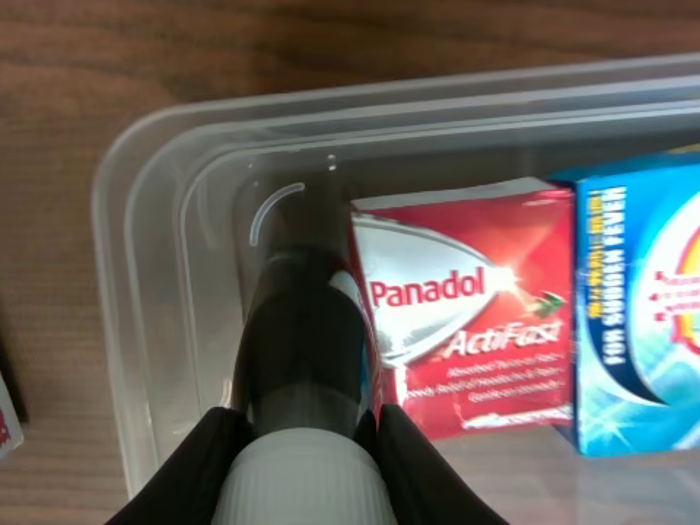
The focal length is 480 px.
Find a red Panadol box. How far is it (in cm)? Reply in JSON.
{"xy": [465, 250], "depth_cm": 14.6}
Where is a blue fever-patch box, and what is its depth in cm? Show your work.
Location: (665, 203)
Opposite edges: (654, 155), (675, 447)
Size in pixels = sqrt((675 - 654)**2 + (447 - 155)**2) = 293 px
True size ~ 10.1 cm
Distance = focal length * true size / size in pixels = 480 * 10.1 / 293 = 16.5 cm
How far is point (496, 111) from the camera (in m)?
0.178
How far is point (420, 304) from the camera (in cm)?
14.8
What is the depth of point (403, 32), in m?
0.174
